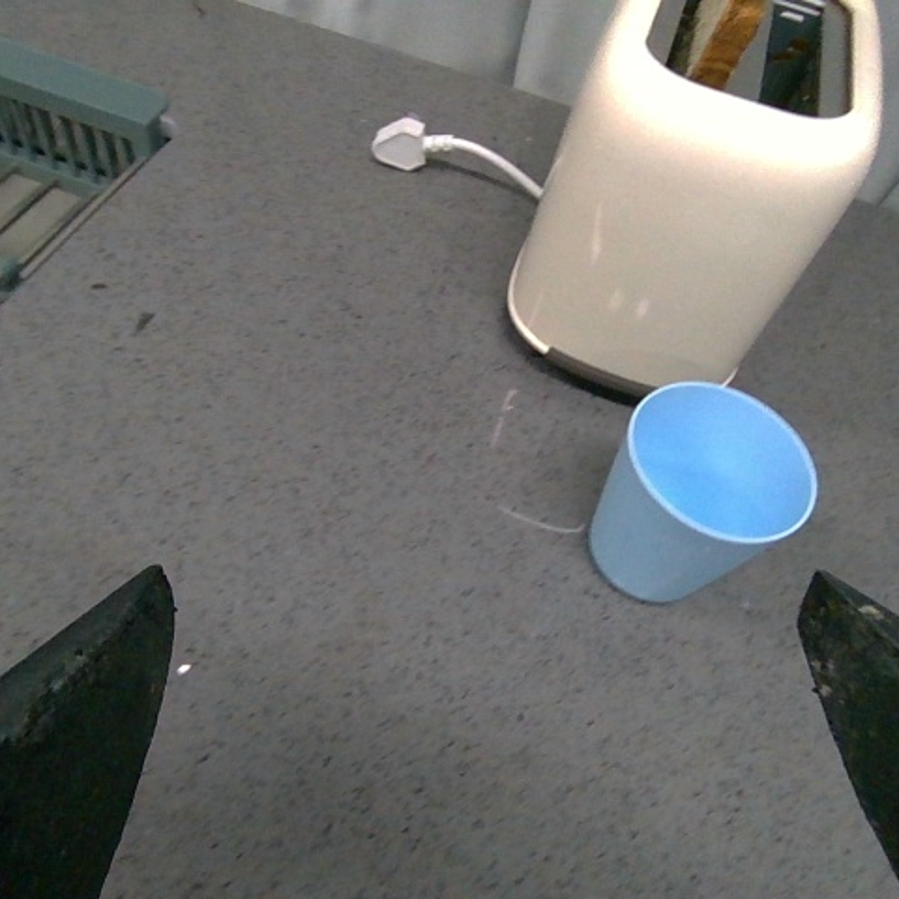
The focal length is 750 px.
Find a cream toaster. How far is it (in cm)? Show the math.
Location: (710, 188)
Opposite edges: (567, 128), (831, 228)
Apparent size = √((831 - 567)² + (228 - 128)²) = 282 px
Real size ≈ 12.4 cm
Depth = focal length × real size / apparent size = 750 × 12.4 / 282 = 33.0 cm
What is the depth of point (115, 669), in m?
0.083
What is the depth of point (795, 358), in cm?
46.4
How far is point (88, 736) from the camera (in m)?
0.079
